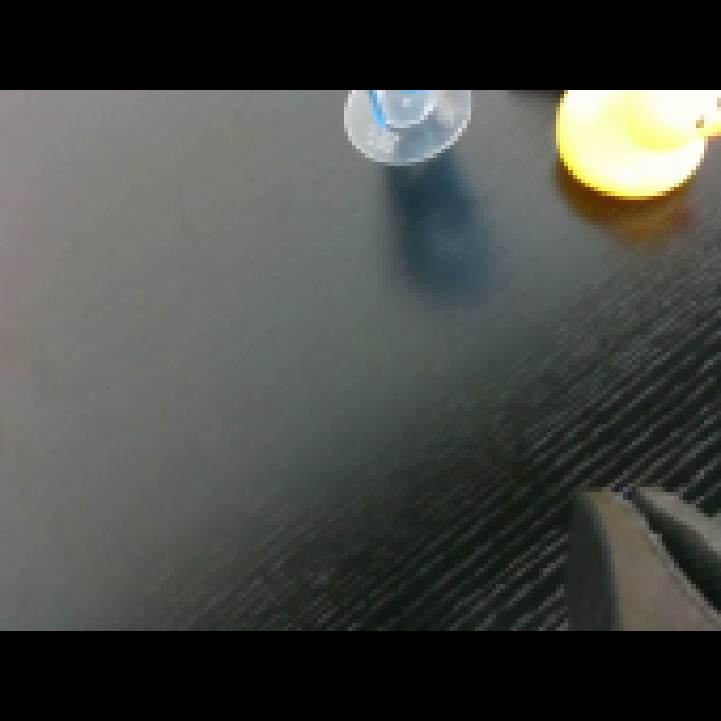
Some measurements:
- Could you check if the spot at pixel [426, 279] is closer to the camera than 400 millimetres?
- Yes.
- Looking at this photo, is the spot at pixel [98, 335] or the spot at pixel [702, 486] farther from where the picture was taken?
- The spot at pixel [98, 335].
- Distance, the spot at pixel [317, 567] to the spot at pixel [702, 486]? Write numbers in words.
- One hundred twenty-five millimetres.
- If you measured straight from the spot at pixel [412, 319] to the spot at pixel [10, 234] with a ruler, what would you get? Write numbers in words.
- One hundred ninety-five millimetres.
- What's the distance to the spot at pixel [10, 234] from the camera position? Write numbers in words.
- Three hundred eighteen millimetres.
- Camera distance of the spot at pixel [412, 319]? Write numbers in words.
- Two hundred fifty-eight millimetres.
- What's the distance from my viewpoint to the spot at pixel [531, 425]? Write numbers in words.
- Two hundred thirty-three millimetres.
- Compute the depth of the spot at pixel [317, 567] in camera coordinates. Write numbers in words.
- Two hundred thirty millimetres.
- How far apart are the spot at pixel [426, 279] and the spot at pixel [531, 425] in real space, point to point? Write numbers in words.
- Sixty-nine millimetres.
